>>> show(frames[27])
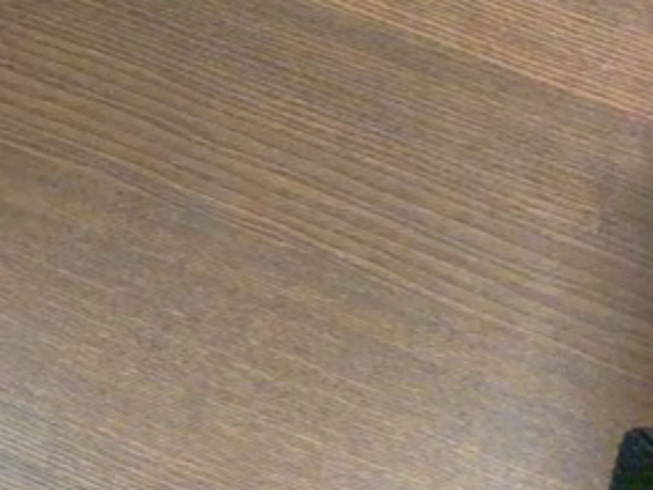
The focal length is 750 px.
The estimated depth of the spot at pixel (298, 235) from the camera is 325 millimetres.
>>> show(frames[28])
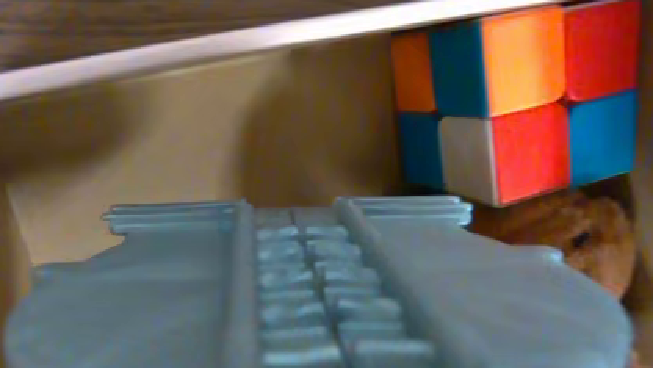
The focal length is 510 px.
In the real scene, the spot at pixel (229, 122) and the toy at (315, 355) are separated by 116 millimetres, point to point.
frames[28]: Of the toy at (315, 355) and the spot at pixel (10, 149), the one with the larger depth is the spot at pixel (10, 149).
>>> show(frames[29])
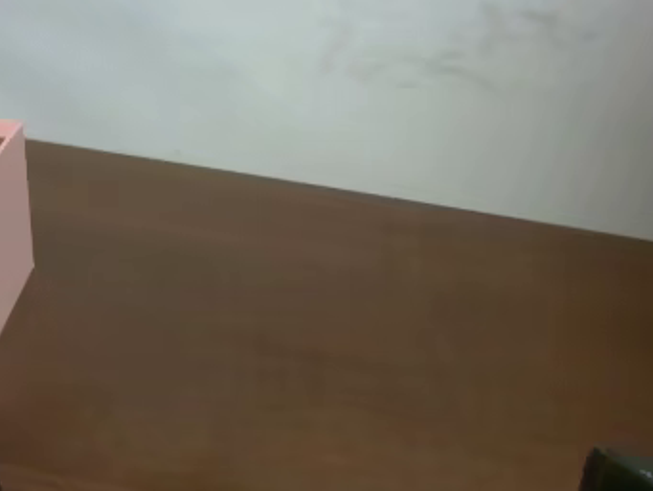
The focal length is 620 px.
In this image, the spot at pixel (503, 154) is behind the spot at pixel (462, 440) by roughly 264 millimetres.
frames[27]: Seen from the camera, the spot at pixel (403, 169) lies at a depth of 326 millimetres.
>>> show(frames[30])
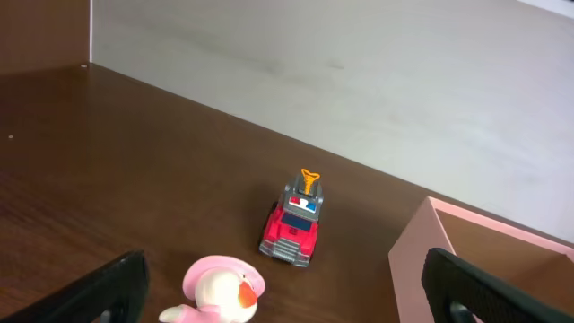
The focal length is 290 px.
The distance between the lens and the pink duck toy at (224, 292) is 218 millimetres.
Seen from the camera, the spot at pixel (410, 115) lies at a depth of 572 millimetres.
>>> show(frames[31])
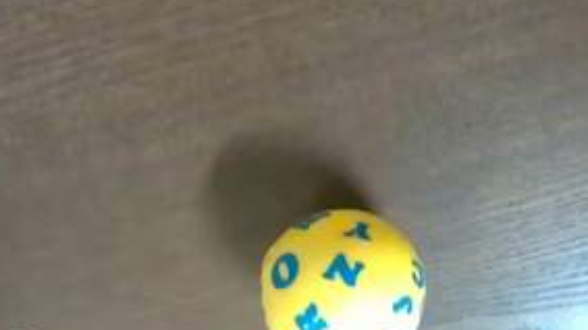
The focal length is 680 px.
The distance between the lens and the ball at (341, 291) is 248 millimetres.
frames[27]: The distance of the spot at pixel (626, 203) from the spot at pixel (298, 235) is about 140 millimetres.
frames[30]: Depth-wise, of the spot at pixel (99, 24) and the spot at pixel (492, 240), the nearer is the spot at pixel (492, 240).
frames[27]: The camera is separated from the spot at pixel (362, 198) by 325 millimetres.
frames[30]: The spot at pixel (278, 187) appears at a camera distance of 456 millimetres.
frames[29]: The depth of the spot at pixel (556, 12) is 551 millimetres.
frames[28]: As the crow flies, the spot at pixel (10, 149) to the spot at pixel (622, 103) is 170 millimetres.
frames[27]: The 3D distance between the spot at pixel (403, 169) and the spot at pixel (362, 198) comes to 22 millimetres.
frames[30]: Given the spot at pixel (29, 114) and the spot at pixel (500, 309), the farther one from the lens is the spot at pixel (29, 114).
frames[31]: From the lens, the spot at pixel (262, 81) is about 298 millimetres away.
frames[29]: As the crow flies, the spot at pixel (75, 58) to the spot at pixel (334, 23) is 244 millimetres.
